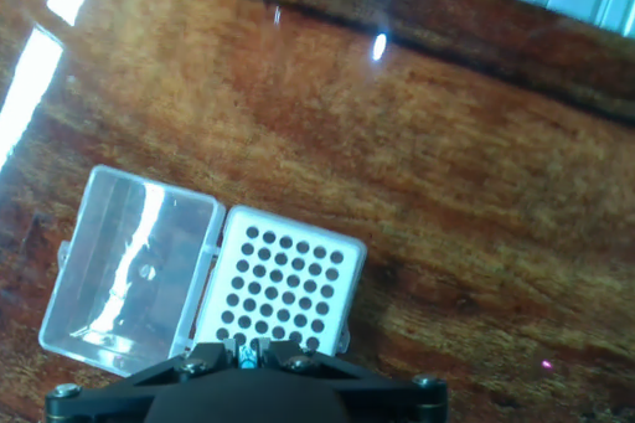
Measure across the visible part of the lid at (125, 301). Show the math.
Actual size ≈ 13.2 cm
Edge pixels: (104, 369), (163, 184)
Size in the image = sqrt((163 - 104)^2 + (369 - 184)^2) = 194 px
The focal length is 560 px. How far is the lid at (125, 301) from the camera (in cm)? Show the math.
Depth = focal length * actual size / size in the image = 560 * 13.2 / 194 = 38.1 cm
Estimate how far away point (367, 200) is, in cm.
39.0
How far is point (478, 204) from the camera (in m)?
0.387
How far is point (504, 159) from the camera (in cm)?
38.9
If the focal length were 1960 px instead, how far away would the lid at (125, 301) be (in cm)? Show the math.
Depth = focal length * actual size / size in the image = 1960 * 13.2 / 194 = 133.4 cm
